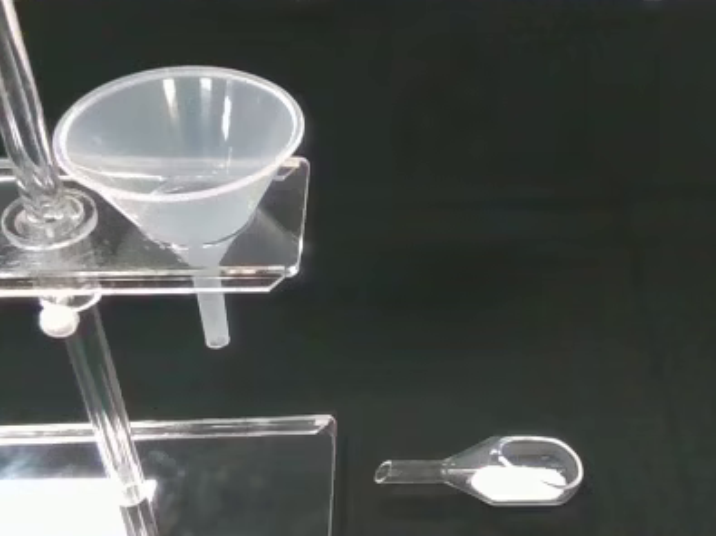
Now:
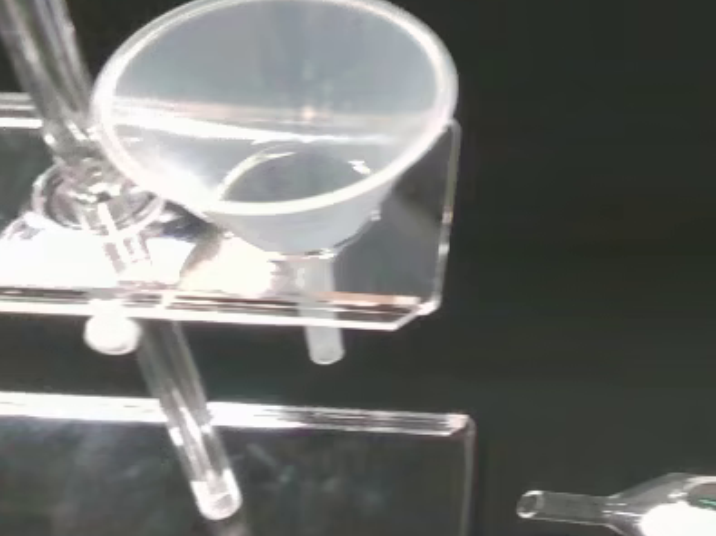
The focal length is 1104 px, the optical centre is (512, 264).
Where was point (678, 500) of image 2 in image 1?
[498, 456]
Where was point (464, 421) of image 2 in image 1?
[328, 419]
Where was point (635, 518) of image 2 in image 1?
[466, 474]
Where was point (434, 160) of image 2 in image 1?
[293, 184]
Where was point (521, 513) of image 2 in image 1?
[377, 480]
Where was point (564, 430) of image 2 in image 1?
[409, 422]
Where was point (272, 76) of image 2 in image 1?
[174, 132]
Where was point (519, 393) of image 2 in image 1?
[372, 399]
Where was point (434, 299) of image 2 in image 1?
[297, 268]
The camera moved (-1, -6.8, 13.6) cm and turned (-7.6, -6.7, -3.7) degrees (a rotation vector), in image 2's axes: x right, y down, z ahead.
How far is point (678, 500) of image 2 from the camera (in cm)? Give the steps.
Same point in image 1: (498, 456)
Lens distortion: small
Without the rotation = (498, 456) rotated by (7.6, 6.7, 3.7) degrees = (619, 311)
Disparity in y = 311 - 500 = -189 px
Pixels from centre = 311 - 264 = 47 px
Depth = (focal length * move down - pixels from centre * move ahead) / disparity = (1104 * (-6.8) - 47 * 13.6) / (-189) = (-7507.2 - 639.2) / (-189) = -8146.4 / (-189) = 43.1 cm
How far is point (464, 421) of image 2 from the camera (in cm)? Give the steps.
Same point in image 1: (328, 419)
Lens distortion: small
Without the rotation = (328, 419) rotated by (7.6, 6.7, 3.7) degrees = (455, 263)
Disparity in y = 263 - 421 = -158 px
Pixels from centre = 263 - 264 = -1 px
Depth = (focal length * move down - pixels from centre * move ahead) / disparity = (1104 * (-6.8) - (-1) * 13.6) / (-158) = (-7507.2 - (-13.6)) / (-158) = -7493.6 / (-158) = 47.4 cm
